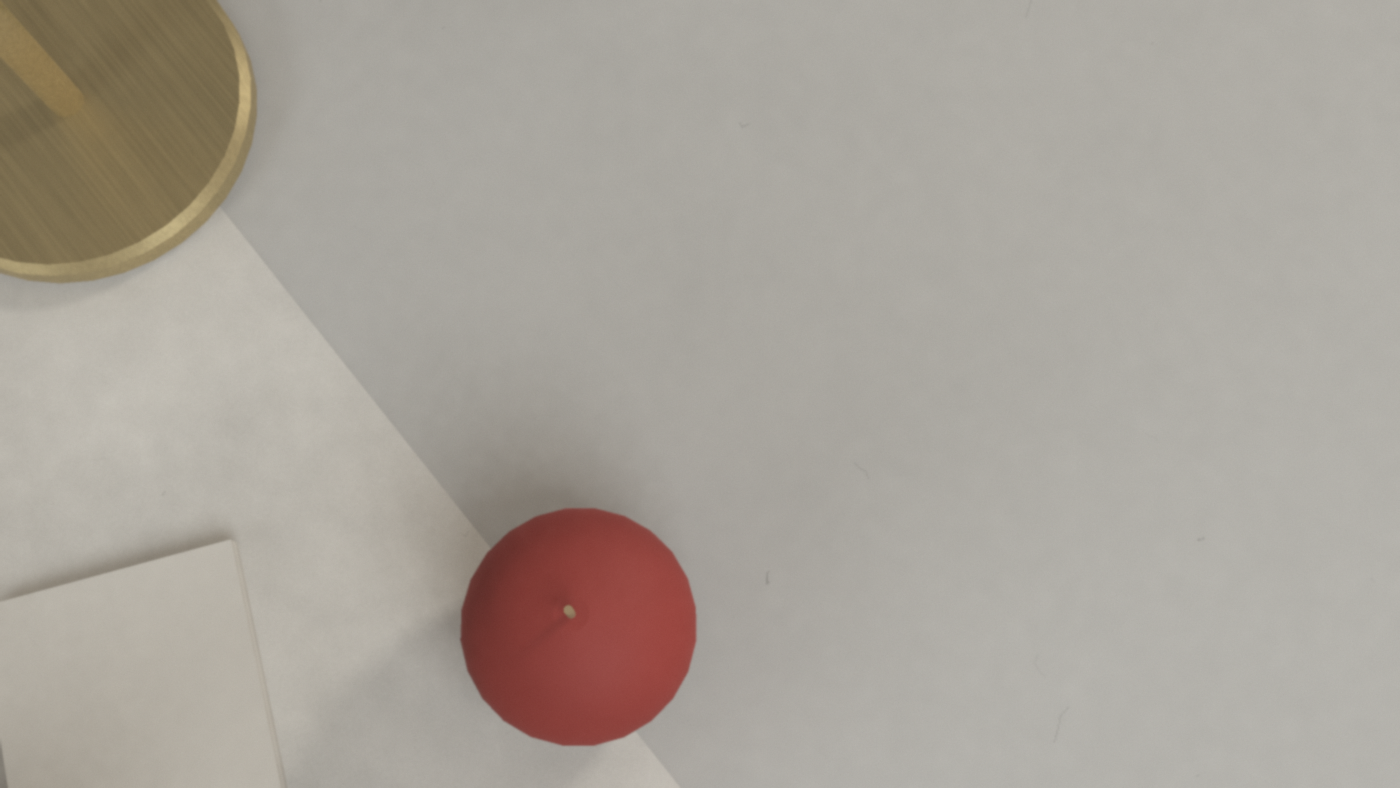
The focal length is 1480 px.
The depth of the surface at column 566, row 516 is 0.444 m.
Seen from the camera, the surface at column 1263, row 187 lies at a depth of 0.528 m.
Measured in 3D, the distance from the surface at column 1106, row 714 to the surface at column 113, row 44 is 0.413 m.
Relative to the camera, the surface at column 110, row 714 sits at a depth of 0.470 m.
The surface at column 113, row 44 appears at a camera distance of 0.524 m.
The estimated depth of the surface at column 1106, row 714 from the camera is 0.481 m.
The surface at column 170, row 671 is at a depth of 0.474 m.
